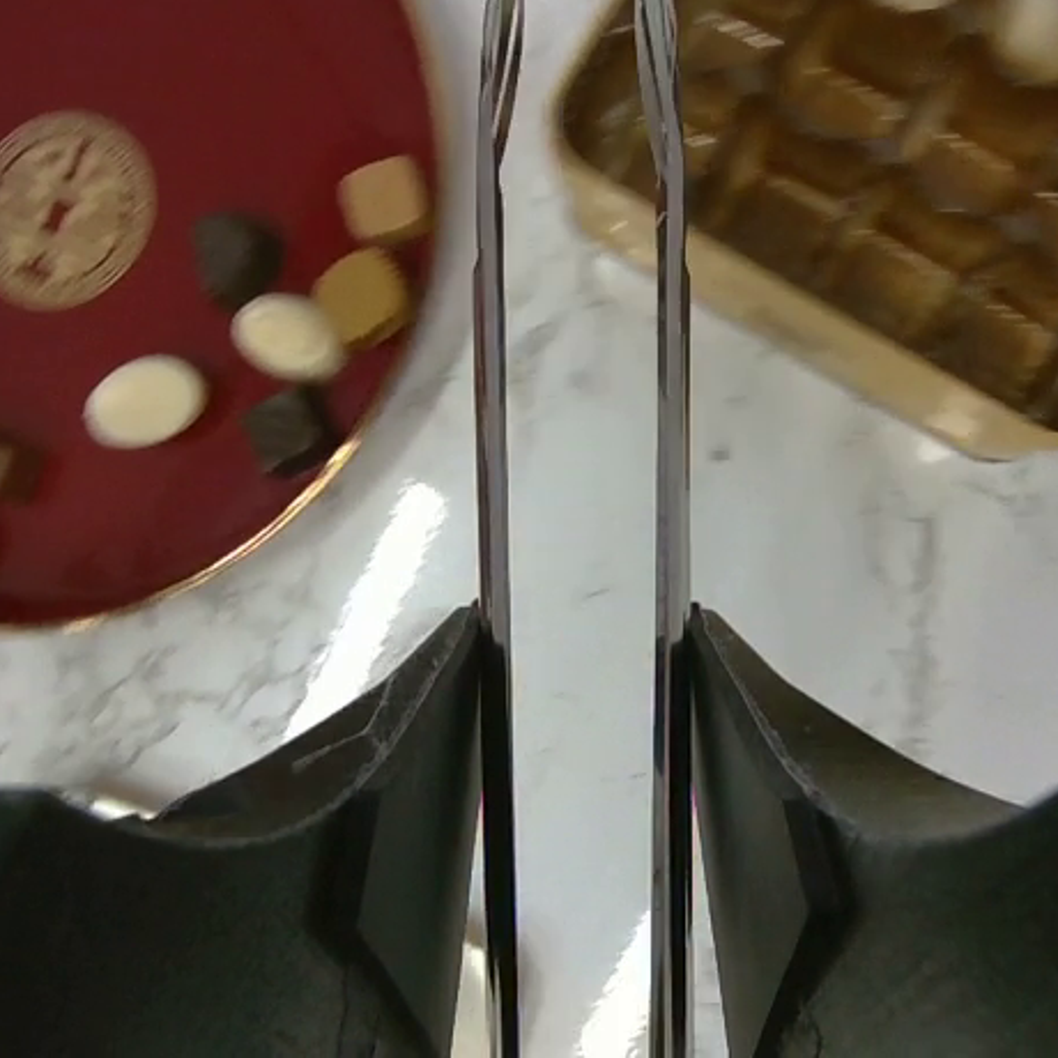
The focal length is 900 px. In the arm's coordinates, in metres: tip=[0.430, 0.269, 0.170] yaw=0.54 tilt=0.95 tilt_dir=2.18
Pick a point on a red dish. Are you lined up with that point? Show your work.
Red dish: at (261, 74)
Going straight down, the gripper lands at: (628, 607)
Gap right in the picture ≈ -0.130 m
Gap up in the picture ≈ 0.190 m
Picture right, in the arm's axes = (cos(yaw), sin(yaw)) = (cos(0.54), sin(0.54)) = (0.858, 0.514)
Picture up, in the arm's axes = (-sin(yaw), cos(yaw)) = (-0.514, 0.858)
Move = gap right × picture right + gap up × picture up = -0.130 × (0.858, 0.514) + 0.190 × (-0.514, 0.858) = (-0.209, 0.096) m
Goal = tip + move = (0.430, 0.269) + (-0.209, 0.096) = (0.221, 0.365) m
Distance to move = √((-0.209)² + 0.096²) = 0.230 m
Lined up (within 0.02 m)? 0.230 ≥ 0.02, so no
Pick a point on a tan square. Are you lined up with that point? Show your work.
Tan square: at (382, 196)
Going straight down, the gripper lands at: (628, 607)
Gap right in the picture ≈ -0.081 m
Gap up in the picture ≈ 0.139 m
Picture right, in the arm's axes = (cos(yaw), sin(yaw)) = (cos(0.54), sin(0.54)) = (0.858, 0.514)
Picture up, in the arm's axes = (-sin(yaw), cos(yaw)) = (-0.514, 0.858)
Move = gap right × picture right + gap up × picture up = -0.081 × (0.858, 0.514) + 0.139 × (-0.514, 0.858) = (-0.141, 0.078) m
Goal = tip + move = (0.430, 0.269) + (-0.141, 0.078) = (0.289, 0.347) m
Distance to move = √((-0.141)² + 0.078²) = 0.161 m
Lined up (within 0.02 m)? 0.161 ≥ 0.02, so no
